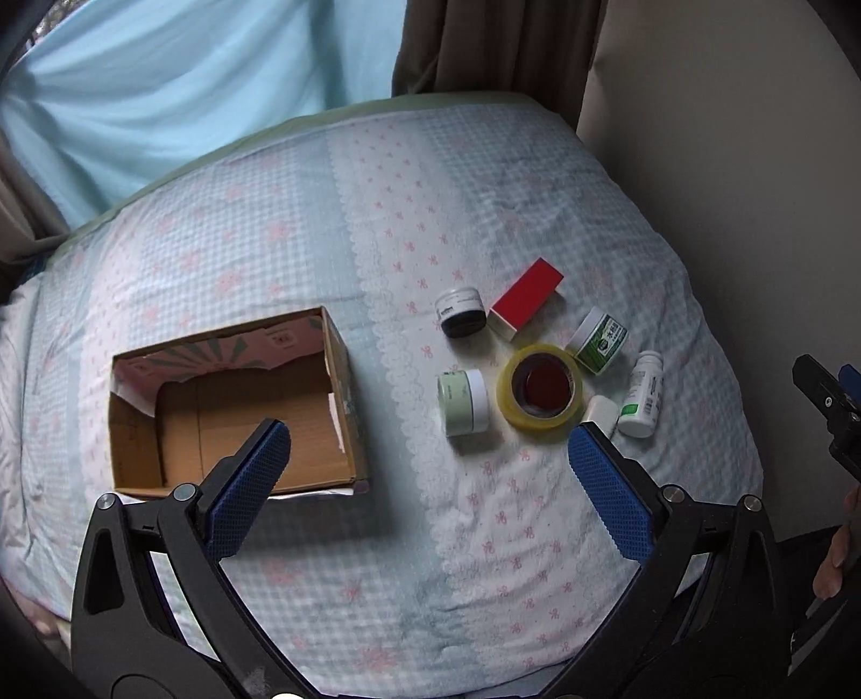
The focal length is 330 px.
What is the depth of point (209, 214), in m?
0.481
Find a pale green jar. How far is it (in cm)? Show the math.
Pixel: (463, 402)
Edges: (458, 370), (468, 435)
Span in the image = √((468 - 458)² + (435 - 370)²) = 66 px
Real span ≈ 6.8 cm
Depth = focal length · real span / span in the image = 330 · 6.8 / 66 = 34.0 cm
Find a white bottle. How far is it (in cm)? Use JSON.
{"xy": [642, 396], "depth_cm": 32.6}
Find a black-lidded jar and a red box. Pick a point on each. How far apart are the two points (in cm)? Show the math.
Black-lidded jar: pixel (459, 312), depth ≈ 36.3 cm
Red box: pixel (526, 305), depth ≈ 38.0 cm
Gap in the image plane ≈ 8.3 cm
Depth gap = 38.0 - 36.3 = 1.7 cm
Distance = √(gap in the image plane² + depth gap²) = √(8.3² + 1.7²) = 8.5 cm
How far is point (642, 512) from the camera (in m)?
0.064
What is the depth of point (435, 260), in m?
0.443
